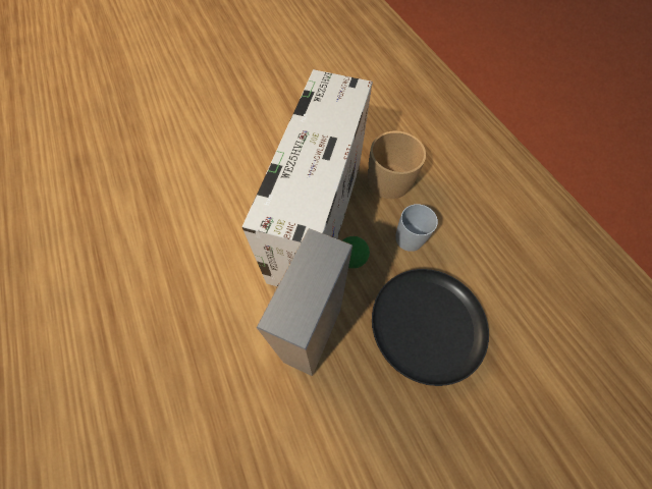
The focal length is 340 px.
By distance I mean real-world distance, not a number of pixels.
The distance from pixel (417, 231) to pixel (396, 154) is 14 cm.
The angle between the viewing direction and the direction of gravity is 26 deg.
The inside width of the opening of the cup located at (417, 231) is 5 cm.
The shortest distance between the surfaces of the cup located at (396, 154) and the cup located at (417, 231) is 4 cm.
